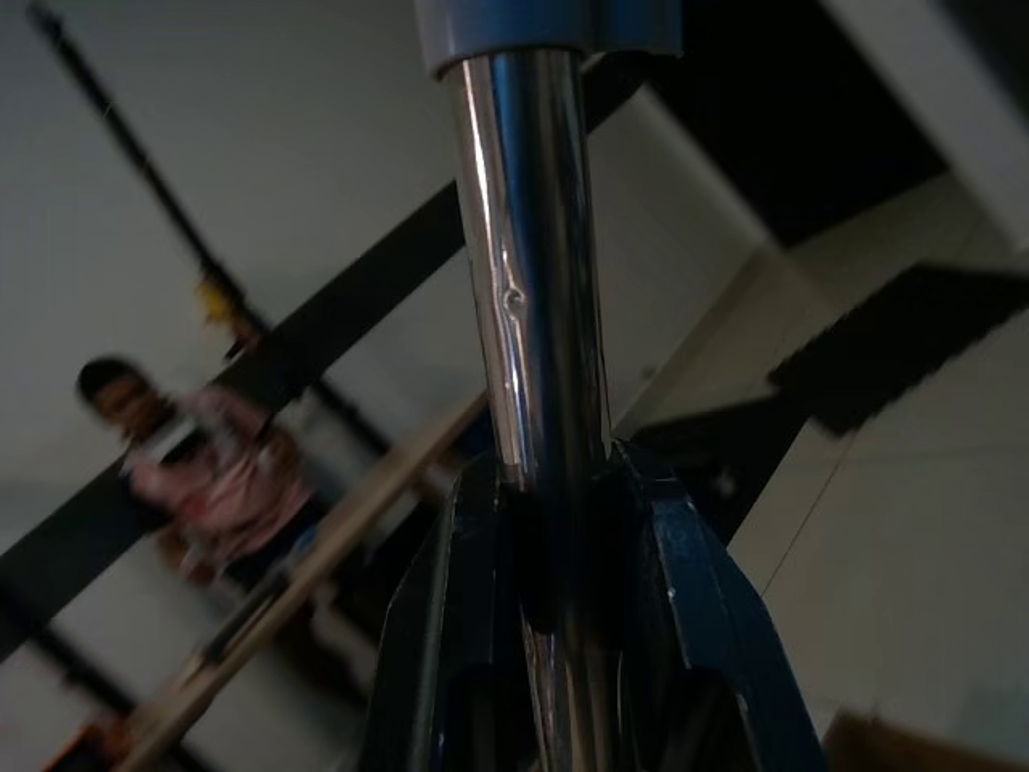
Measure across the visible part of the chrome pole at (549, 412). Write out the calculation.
Real size ≈ 1.5 cm
Edge pixels: (494, 417), (606, 407)
Size in pixels = √((606 − 494)² + (417 − 407)²) = 112 px
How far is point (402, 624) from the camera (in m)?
0.067
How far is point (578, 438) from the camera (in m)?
0.085
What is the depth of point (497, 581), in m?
0.072
